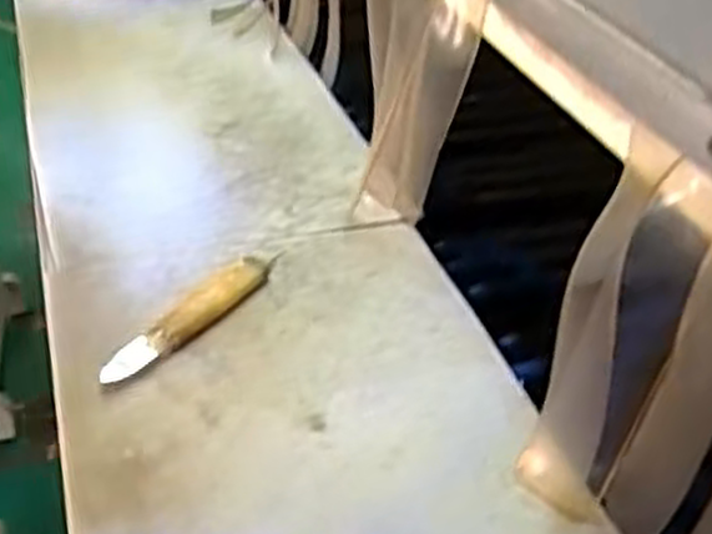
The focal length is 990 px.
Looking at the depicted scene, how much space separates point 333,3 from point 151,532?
0.689 m

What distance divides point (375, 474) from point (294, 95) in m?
0.523

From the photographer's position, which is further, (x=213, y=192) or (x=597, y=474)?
(x=213, y=192)

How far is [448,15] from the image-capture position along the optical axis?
0.688 meters

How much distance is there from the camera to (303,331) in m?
0.698

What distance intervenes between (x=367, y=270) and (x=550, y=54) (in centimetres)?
25.0

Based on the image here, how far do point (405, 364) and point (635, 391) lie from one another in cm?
17.4

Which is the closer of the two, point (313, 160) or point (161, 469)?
point (161, 469)

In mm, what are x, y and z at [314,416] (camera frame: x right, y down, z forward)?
(-26, 95, 628)

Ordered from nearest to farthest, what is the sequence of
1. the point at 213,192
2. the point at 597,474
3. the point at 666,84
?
the point at 666,84 < the point at 597,474 < the point at 213,192

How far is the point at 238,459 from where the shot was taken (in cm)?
59.9

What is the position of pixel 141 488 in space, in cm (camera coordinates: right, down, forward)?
(-12.5, 12.9, 57.1)

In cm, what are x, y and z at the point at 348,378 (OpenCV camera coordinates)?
(-0.5, 7.4, 65.5)

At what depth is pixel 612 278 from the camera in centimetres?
53.9

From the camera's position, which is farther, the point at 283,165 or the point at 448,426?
the point at 283,165

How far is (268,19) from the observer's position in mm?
1169

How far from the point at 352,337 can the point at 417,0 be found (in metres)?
0.277

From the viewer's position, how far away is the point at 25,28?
3.819 feet

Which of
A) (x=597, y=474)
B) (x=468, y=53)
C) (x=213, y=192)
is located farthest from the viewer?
(x=213, y=192)

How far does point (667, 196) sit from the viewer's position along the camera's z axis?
49.9 centimetres

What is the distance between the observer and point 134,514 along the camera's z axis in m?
0.553

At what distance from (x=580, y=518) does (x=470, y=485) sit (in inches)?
2.52

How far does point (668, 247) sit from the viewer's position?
514 millimetres
